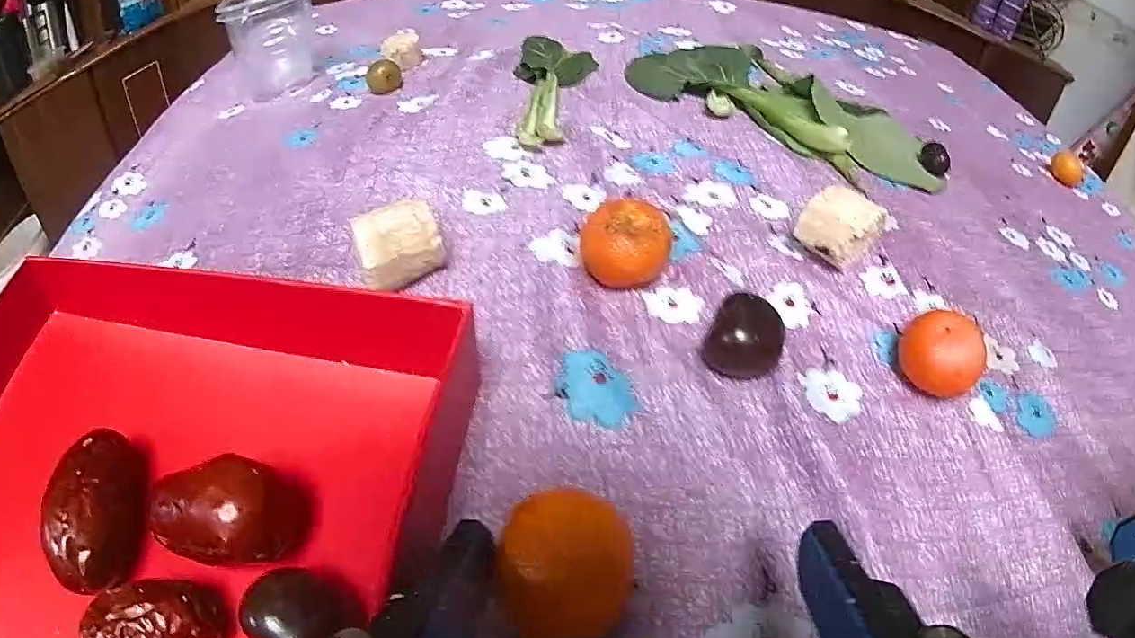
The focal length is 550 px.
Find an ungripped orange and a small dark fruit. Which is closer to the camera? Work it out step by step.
Ungripped orange: pixel (566, 550), depth ≈ 10.7 cm
Small dark fruit: pixel (746, 335), depth ≈ 16.7 cm
Comparison: 10.7 < 16.7
Answer: ungripped orange
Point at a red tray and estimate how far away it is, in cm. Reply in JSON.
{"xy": [346, 388], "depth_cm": 15.3}
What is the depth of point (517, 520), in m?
0.111
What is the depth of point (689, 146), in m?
0.268
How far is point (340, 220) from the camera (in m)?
0.206
